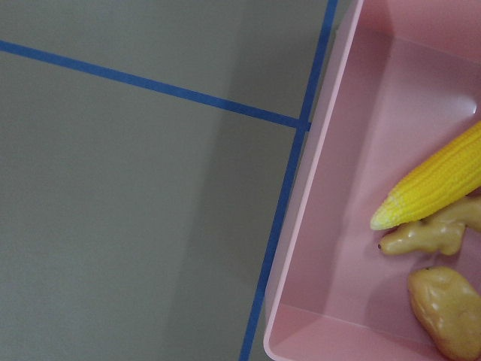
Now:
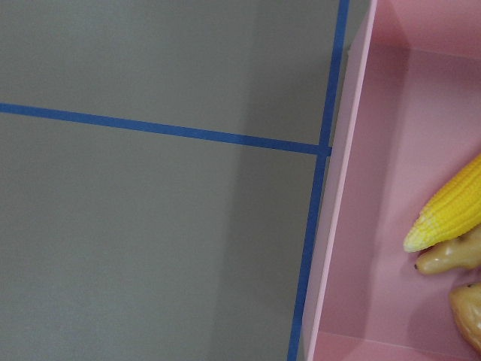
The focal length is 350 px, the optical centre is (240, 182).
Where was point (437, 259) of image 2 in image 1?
[400, 240]
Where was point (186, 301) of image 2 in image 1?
[149, 264]
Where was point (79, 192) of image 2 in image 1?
[47, 139]
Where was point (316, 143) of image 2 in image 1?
[297, 117]
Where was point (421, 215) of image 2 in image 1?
[389, 195]
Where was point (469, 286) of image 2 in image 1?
[427, 268]
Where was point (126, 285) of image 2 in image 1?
[87, 241]
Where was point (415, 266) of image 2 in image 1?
[379, 246]
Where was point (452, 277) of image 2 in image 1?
[413, 259]
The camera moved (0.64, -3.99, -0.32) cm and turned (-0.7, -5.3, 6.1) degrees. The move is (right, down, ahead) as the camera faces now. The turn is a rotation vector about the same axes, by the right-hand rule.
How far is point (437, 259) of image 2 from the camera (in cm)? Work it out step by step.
In image 1: (400, 240)
Lens distortion: small
Without the rotation = (400, 240) rotated by (0.7, 5.3, -6.1) degrees = (446, 218)
Parallax in y = 218 - 259 = -41 px
Pixels from centre = 218 - 182 = 36 px
Depth = (focal length * move down - pixels from centre * move ahead) / parallax = (350 * (-3.99) - 36 * (-0.32)) / (-41) = (-1396.5 - (-11.52)) / (-41) = -1384.98 / (-41) = 33.8 cm
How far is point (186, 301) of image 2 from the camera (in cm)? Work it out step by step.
In image 1: (149, 264)
Lens distortion: small
Without the rotation = (149, 264) rotated by (0.7, 5.3, -6.1) degrees = (192, 265)
Parallax in y = 265 - 301 = -36 px
Pixels from centre = 265 - 182 = 83 px
Depth = (focal length * move down - pixels from centre * move ahead) / parallax = (350 * (-3.99) - 83 * (-0.32)) / (-36) = (-1396.5 - (-26.56)) / (-36) = -1369.94 / (-36) = 38.1 cm
